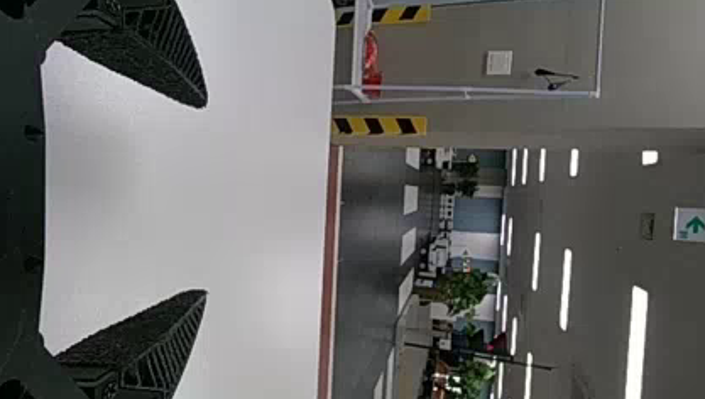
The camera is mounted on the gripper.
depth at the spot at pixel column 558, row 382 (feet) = 19.3
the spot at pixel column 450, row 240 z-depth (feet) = 33.9
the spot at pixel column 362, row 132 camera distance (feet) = 7.1
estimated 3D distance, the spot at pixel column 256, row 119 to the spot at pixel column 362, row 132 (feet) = 6.0
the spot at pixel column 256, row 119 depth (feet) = 1.3
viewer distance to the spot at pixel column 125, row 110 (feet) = 0.8
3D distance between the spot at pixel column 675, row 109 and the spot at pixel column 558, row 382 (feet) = 18.7
